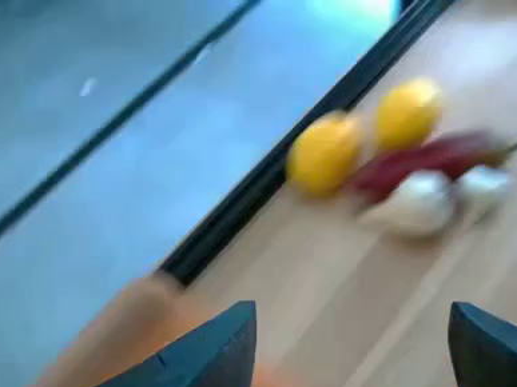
Prompt: After a left-right flip of the picture, where would the lemon at pixel 327,146 sit relative to the small white garlic bulb at pixel 413,214: left or right?
Response: right

Prompt: Copying the photo's arrangement of the lemon at pixel 327,146 and the small white garlic bulb at pixel 413,214 onto a shelf, which side would the lemon at pixel 327,146 occupy, left or right?
Response: left

